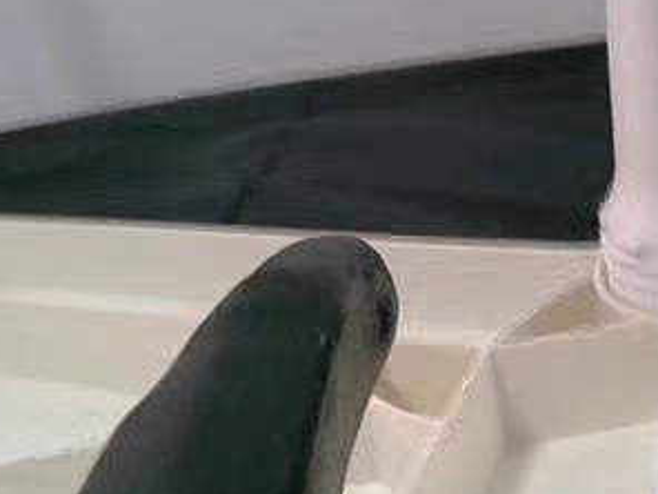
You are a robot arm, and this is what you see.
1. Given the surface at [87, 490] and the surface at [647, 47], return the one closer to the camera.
the surface at [87, 490]
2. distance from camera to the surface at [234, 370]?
about 7.0 cm
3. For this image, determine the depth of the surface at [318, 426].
about 6.7 cm
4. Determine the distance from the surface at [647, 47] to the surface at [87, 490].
about 17.4 cm
